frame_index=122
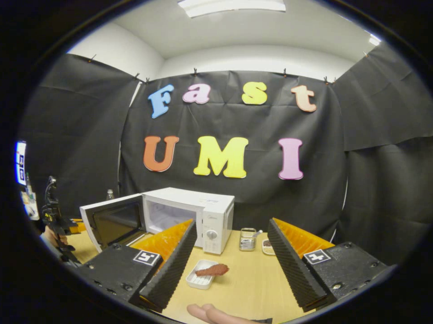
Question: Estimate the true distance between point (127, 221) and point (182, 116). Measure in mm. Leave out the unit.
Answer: 909

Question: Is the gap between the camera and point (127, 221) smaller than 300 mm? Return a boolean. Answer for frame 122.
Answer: False

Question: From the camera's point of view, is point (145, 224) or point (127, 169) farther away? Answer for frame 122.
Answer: point (127, 169)

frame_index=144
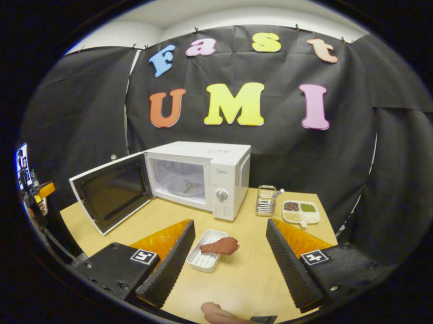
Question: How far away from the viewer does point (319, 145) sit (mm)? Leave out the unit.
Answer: 646

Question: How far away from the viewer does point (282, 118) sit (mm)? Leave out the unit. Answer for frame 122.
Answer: 892

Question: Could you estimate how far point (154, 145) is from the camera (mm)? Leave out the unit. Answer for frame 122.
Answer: 1051

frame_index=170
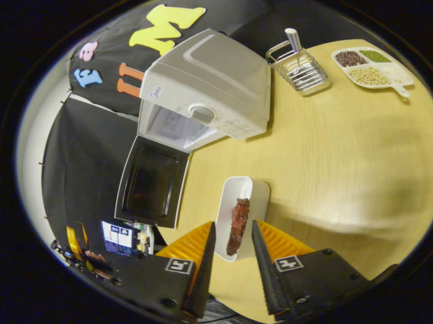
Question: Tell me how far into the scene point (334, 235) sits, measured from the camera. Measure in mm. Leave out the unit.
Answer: 97

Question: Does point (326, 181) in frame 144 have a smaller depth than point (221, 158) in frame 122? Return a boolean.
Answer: True

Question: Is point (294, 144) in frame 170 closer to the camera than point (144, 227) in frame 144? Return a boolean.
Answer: True

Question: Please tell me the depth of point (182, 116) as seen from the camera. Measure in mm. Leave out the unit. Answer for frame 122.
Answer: 1062

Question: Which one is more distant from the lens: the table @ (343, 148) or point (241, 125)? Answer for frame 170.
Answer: point (241, 125)

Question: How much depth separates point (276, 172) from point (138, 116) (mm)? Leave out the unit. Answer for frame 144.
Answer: 165

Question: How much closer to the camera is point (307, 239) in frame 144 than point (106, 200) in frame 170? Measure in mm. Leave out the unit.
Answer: 954

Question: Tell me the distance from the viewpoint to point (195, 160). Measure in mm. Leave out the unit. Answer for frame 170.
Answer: 523

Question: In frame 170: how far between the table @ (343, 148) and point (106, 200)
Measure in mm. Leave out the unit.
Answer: 1584

